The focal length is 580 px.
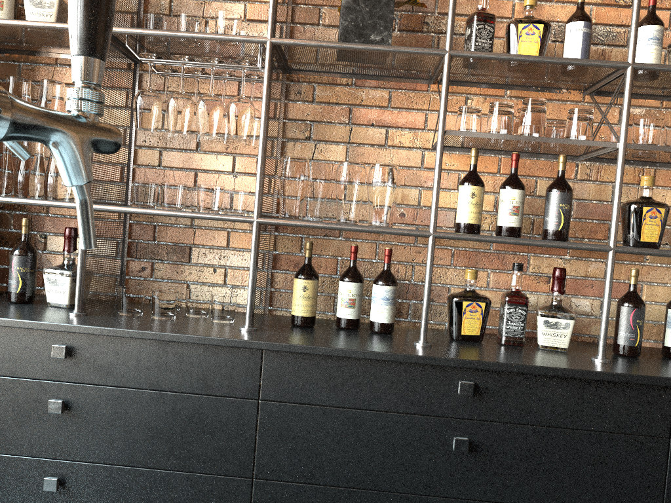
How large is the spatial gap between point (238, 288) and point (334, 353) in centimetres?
67

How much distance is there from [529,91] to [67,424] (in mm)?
1950

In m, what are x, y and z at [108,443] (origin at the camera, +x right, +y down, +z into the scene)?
(-0.70, 0.59, 1.78)

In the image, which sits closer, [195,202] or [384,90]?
[195,202]

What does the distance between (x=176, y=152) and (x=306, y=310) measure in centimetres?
81

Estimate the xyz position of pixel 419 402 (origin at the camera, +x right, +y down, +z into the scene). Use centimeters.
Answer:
(25, 45, 174)

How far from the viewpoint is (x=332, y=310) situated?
7.30 ft

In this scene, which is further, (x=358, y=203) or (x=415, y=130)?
(x=415, y=130)

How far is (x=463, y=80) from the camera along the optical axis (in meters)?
2.15

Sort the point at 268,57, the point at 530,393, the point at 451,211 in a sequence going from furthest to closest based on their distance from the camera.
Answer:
the point at 451,211, the point at 268,57, the point at 530,393

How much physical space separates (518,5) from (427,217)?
856 millimetres

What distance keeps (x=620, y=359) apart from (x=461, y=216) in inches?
27.2

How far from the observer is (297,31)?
2196 mm

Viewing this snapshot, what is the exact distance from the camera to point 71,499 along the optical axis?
179 centimetres

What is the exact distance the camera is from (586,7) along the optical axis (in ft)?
7.06

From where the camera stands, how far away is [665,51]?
85.1 inches

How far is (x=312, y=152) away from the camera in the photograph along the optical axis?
7.25 feet

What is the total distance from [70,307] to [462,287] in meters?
1.41

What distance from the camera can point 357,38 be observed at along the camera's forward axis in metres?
1.86

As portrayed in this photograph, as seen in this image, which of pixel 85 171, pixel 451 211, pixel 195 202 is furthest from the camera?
pixel 451 211

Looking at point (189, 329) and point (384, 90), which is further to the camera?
point (384, 90)

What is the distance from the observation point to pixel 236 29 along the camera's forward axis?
1.91 meters

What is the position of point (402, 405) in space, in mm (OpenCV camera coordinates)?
(199, 463, 1742)
